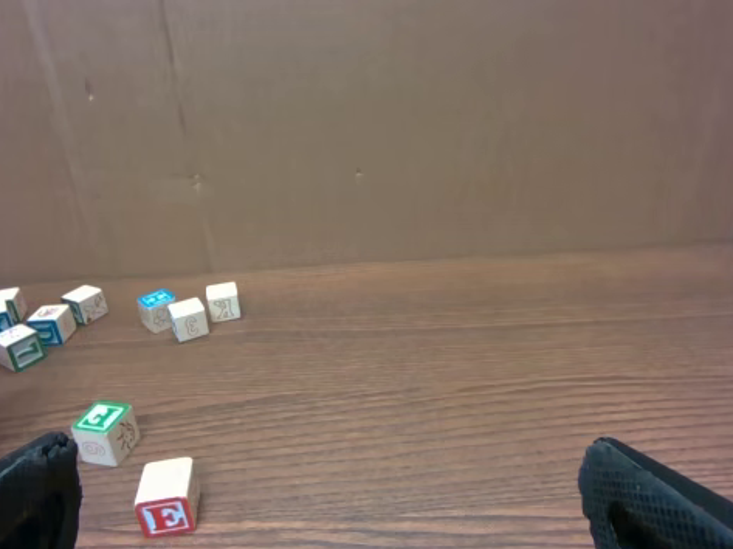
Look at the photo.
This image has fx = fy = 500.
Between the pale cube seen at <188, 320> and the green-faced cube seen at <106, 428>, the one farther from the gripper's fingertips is the pale cube.
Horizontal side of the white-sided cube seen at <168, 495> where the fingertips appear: right
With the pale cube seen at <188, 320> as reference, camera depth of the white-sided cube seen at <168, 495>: closer.
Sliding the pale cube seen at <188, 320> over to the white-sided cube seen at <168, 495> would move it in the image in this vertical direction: down.
